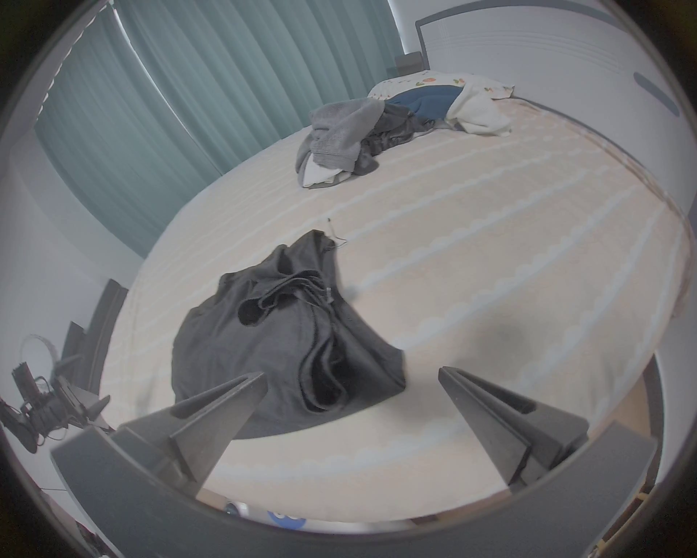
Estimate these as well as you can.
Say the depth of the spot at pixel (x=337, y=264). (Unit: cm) 23.2 cm.
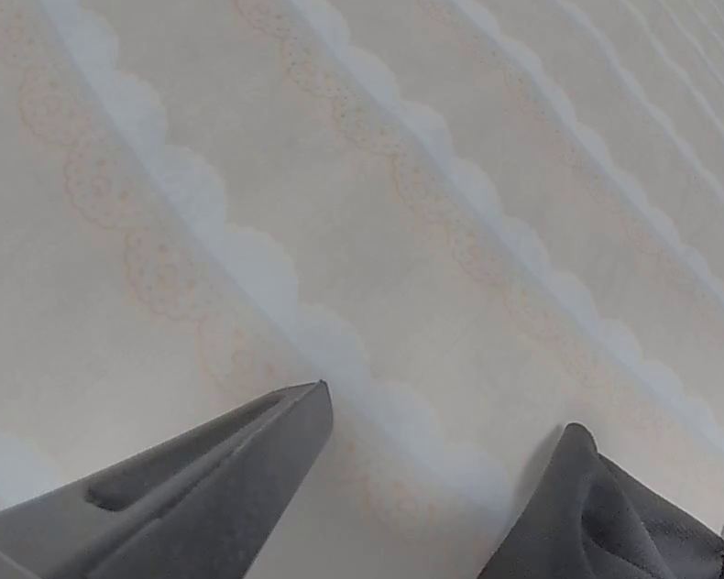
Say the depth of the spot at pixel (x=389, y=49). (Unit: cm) 17.1 cm.
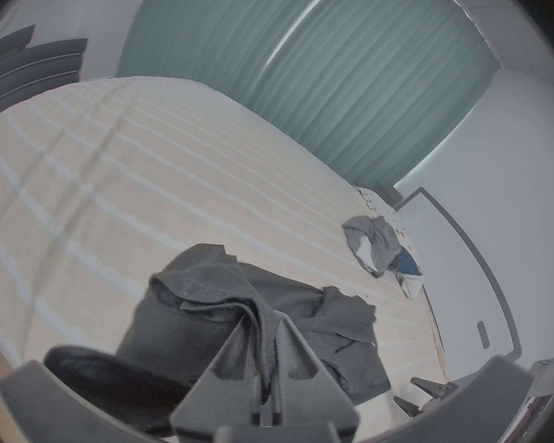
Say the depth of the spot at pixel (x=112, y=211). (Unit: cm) 16.7 cm.
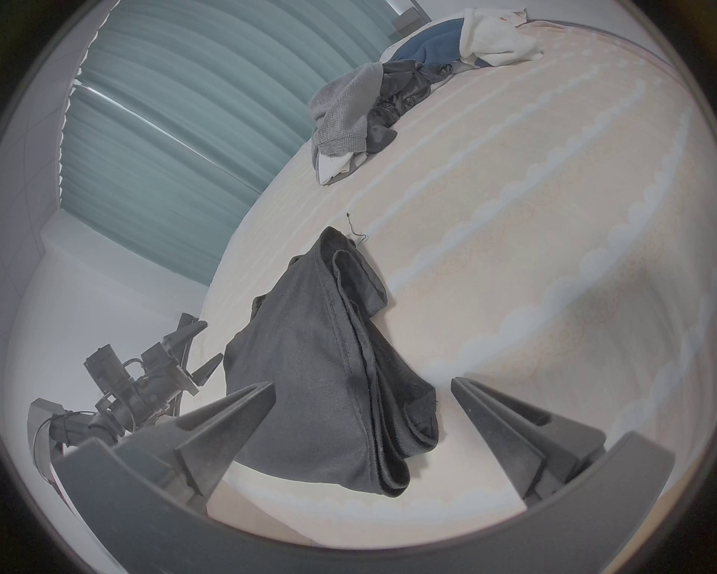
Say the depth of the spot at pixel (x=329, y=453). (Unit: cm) 11.1 cm.
